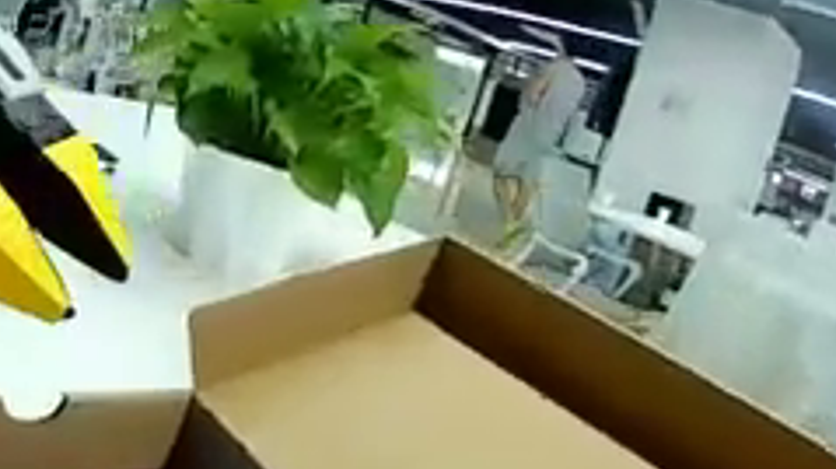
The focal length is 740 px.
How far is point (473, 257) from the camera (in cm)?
37.4
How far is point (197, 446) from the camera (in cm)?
30.9
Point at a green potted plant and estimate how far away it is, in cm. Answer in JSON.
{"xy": [302, 103], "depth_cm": 71.3}
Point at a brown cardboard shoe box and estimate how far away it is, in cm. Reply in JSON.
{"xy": [418, 435], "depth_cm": 29.9}
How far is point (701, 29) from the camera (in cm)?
469.7
